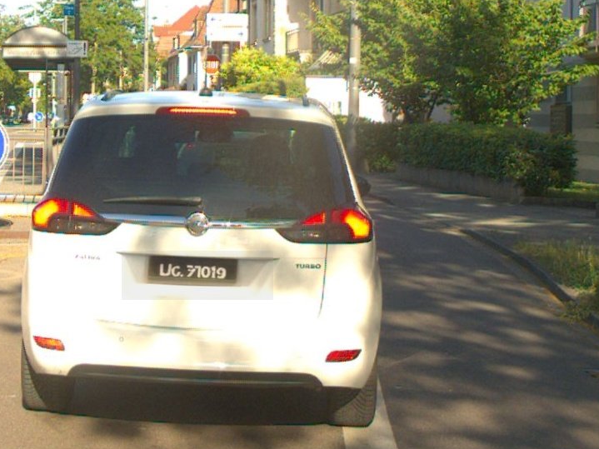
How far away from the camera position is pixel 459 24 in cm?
2913

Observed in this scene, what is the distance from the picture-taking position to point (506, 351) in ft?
31.3

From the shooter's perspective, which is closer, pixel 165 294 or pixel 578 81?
pixel 165 294

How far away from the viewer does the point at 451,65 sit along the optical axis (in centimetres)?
2857

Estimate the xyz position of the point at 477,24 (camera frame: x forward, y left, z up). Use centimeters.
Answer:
(2918, -379, 408)

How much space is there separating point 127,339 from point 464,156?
21.1 meters

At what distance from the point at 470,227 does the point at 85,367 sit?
44.0ft

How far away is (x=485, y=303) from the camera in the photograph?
12.0 m

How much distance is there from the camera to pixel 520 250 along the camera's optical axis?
15.8m

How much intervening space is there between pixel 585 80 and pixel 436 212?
1093 cm

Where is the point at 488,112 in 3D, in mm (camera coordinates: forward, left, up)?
(29654, -4051, 2336)

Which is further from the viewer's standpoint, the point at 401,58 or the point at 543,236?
the point at 401,58

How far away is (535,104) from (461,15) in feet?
22.5

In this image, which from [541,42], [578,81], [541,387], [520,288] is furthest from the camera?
[578,81]

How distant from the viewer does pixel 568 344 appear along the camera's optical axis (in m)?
10.0

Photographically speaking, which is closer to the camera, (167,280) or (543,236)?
(167,280)

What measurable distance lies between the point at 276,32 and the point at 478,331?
2264 inches

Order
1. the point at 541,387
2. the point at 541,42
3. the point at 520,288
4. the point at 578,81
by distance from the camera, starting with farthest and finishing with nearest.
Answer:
the point at 578,81
the point at 541,42
the point at 520,288
the point at 541,387

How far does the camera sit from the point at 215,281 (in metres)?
6.39

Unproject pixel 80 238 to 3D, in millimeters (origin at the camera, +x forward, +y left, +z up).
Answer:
(6283, 1029, -68)

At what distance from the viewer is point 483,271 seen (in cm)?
1417

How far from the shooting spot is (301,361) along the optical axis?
6.28m

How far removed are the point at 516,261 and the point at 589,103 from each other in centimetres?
1705
